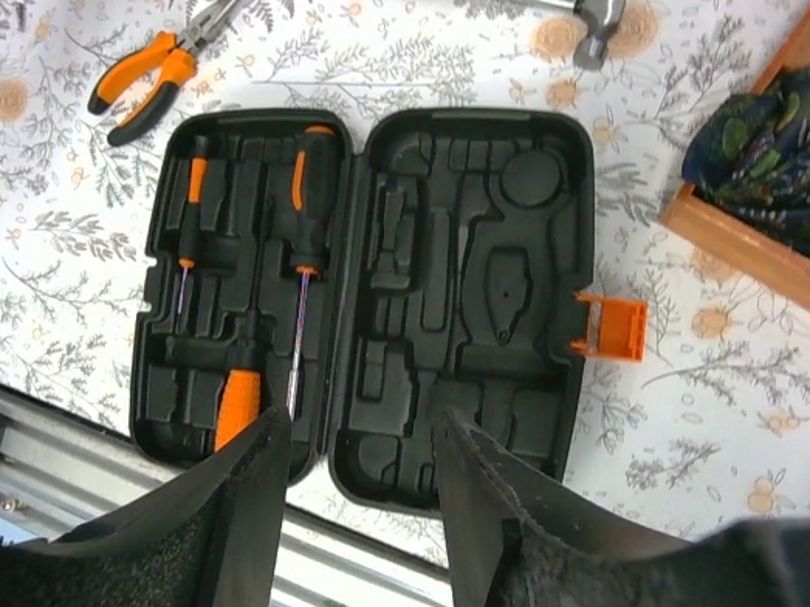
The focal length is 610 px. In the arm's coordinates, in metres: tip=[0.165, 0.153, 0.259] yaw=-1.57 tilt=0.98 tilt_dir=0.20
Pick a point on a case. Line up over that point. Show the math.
Case: pixel (443, 304)
Going straight down, the gripper lands at: (476, 403)
Offset right in the picture ~ -0.019 m
Offset up in the picture ~ 0.065 m
Picture right, in the arm's axes = (cos(yaw), sin(yaw)) = (cos(-1.57), sin(-1.57)) = (0.001, -1.000)
Picture up, in the arm's axes = (-sin(yaw), cos(yaw)) = (1.000, 0.001)
Move = offset right * picture right + offset up * picture up = -0.019 * (0.001, -1.000) + 0.065 * (1.000, 0.001) = (0.065, 0.019) m
New position = tip + move = (0.165, 0.153) + (0.065, 0.019) = (0.230, 0.172) m
Distance to move = sqrt(0.065**2 + 0.019**2) = 0.068 m
Already lined up (within 0.02 m)? 0.068 >= 0.02, so no
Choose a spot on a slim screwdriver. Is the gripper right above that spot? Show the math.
Slim screwdriver: pixel (319, 157)
Going straight down, the gripper lands at: (476, 403)
Offset right in the picture ~ -0.096 m
Offset up in the picture ~ 0.162 m
Picture right, in the arm's axes = (cos(yaw), sin(yaw)) = (cos(-1.57), sin(-1.57)) = (0.001, -1.000)
Picture up, in the arm's axes = (-sin(yaw), cos(yaw)) = (1.000, 0.001)
Move = offset right * picture right + offset up * picture up = -0.096 * (0.001, -1.000) + 0.162 * (1.000, 0.001) = (0.162, 0.096) m
New position = tip + move = (0.165, 0.153) + (0.162, 0.096) = (0.327, 0.249) m
Distance to move = sqrt(0.162**2 + 0.096**2) = 0.188 m
Lined up (within 0.02 m)? 0.188 >= 0.02, so no
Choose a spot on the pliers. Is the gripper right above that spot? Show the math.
Pliers: pixel (171, 51)
Going straight down, the gripper lands at: (476, 403)
Offset right in the picture ~ -0.225 m
Offset up in the picture ~ 0.268 m
Picture right, in the arm's axes = (cos(yaw), sin(yaw)) = (cos(-1.57), sin(-1.57)) = (0.001, -1.000)
Picture up, in the arm's axes = (-sin(yaw), cos(yaw)) = (1.000, 0.001)
Move = offset right * picture right + offset up * picture up = -0.225 * (0.001, -1.000) + 0.268 * (1.000, 0.001) = (0.268, 0.225) m
New position = tip + move = (0.165, 0.153) + (0.268, 0.225) = (0.433, 0.378) m
Distance to move = sqrt(0.268**2 + 0.225**2) = 0.350 m
Lined up (within 0.02 m)? 0.350 >= 0.02, so no
